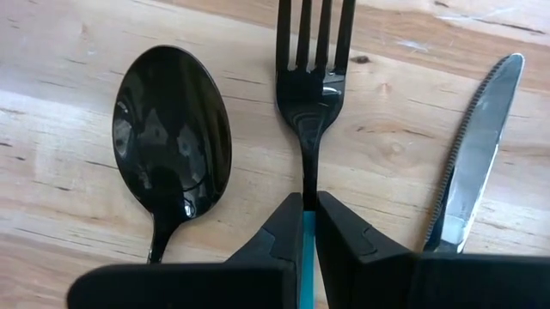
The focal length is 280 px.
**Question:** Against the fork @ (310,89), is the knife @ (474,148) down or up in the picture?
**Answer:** down

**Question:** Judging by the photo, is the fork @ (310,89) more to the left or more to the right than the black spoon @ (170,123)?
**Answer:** right

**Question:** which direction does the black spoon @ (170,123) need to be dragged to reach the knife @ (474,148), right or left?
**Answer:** right

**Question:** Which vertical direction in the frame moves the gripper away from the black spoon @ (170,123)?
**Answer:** down

